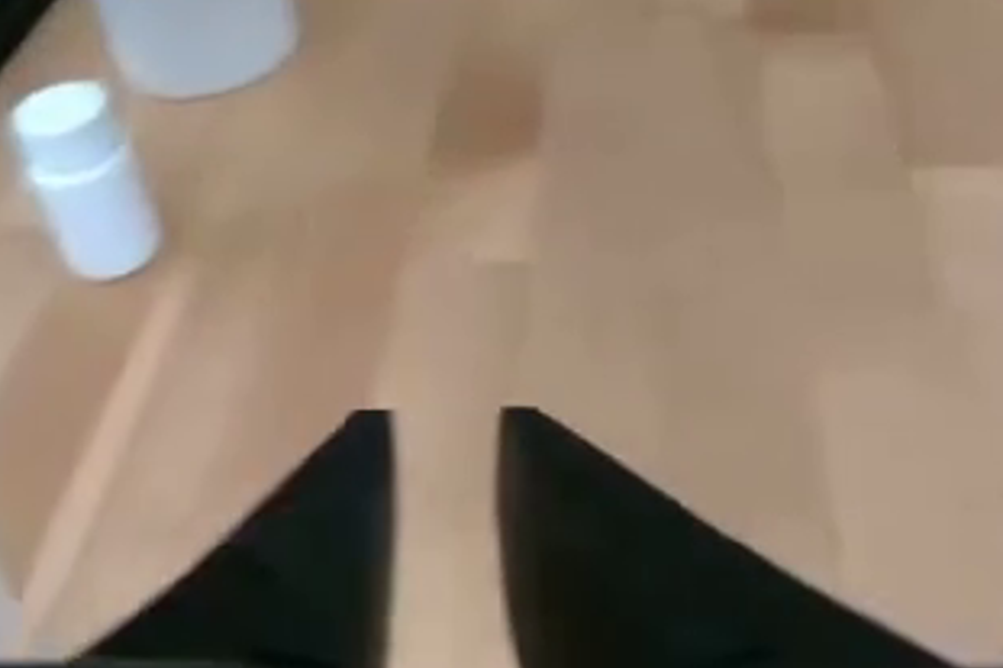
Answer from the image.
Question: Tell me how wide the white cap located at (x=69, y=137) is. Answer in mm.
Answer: 37 mm

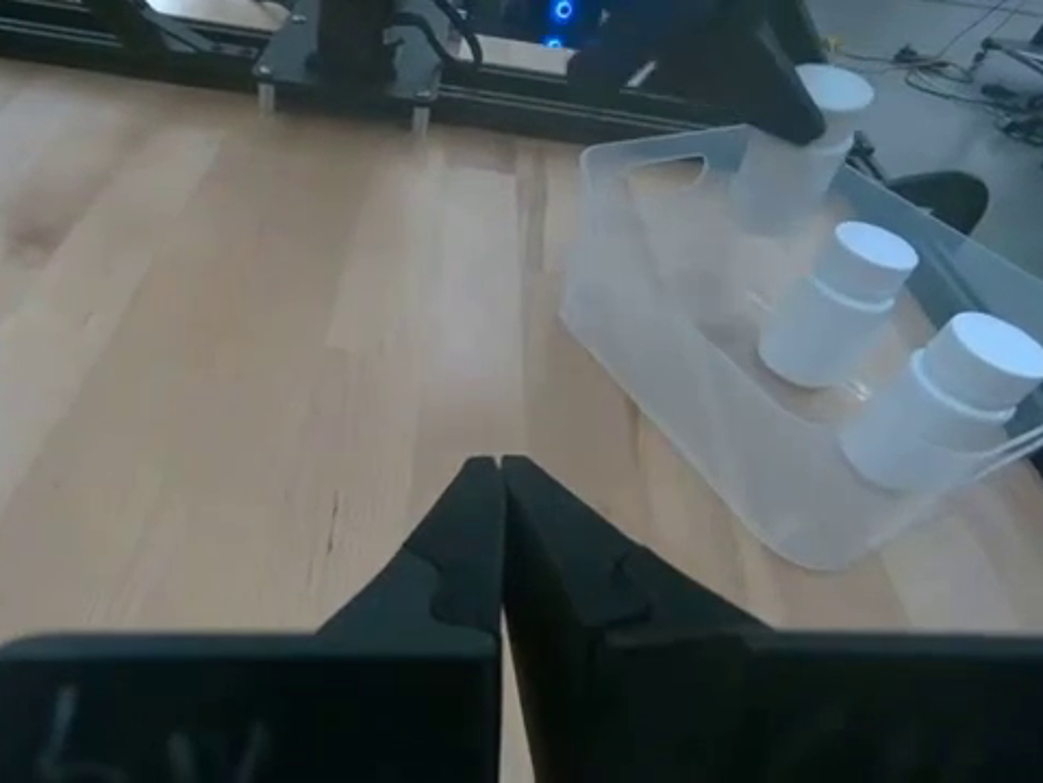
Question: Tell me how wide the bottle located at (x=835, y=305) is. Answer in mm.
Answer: 40 mm

